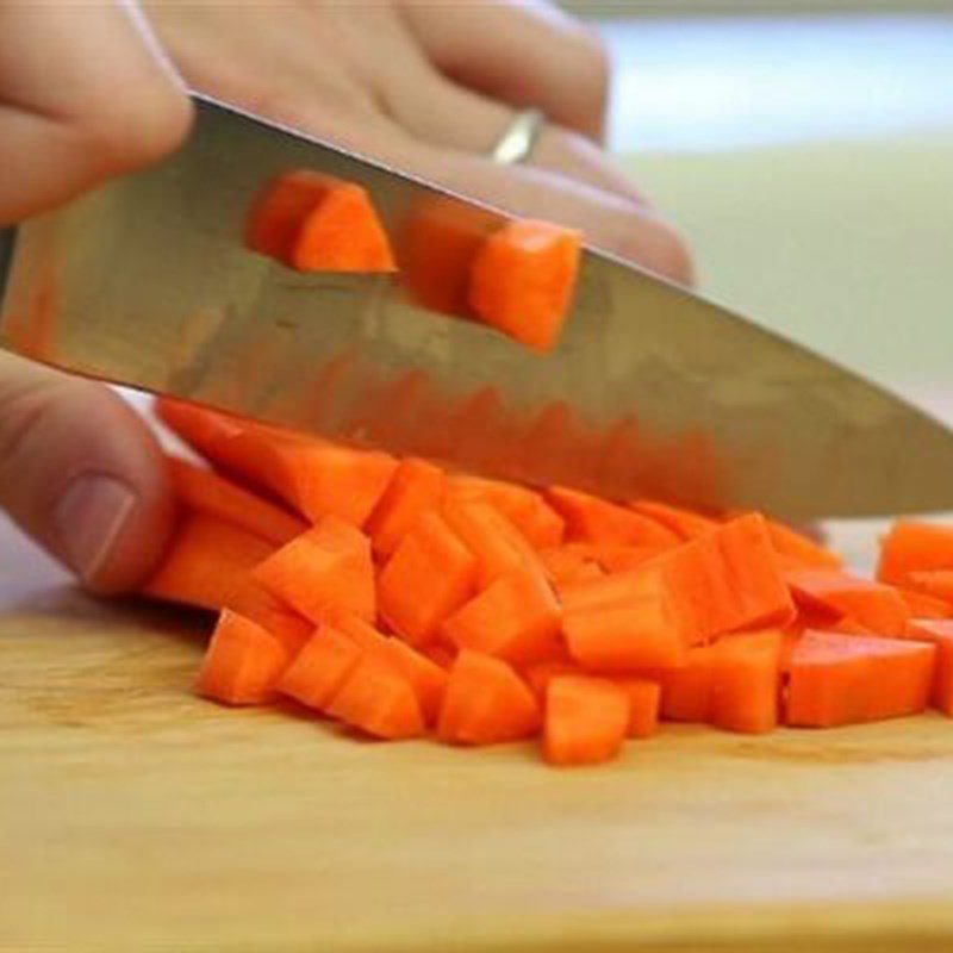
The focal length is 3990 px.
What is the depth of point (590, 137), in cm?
79.8
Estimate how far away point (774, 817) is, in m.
0.547
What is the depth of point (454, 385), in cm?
62.1
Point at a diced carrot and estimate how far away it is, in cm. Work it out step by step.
Pixel: (857, 679)
Edges: (789, 686), (932, 671)
Span in pixels = sqrt((932 - 789)**2 + (686 - 671)**2) = 144 px
Physical span ~ 2.1 cm
Depth = focal length * physical span / span in pixels = 3990 * 2.1 / 144 = 58.2 cm
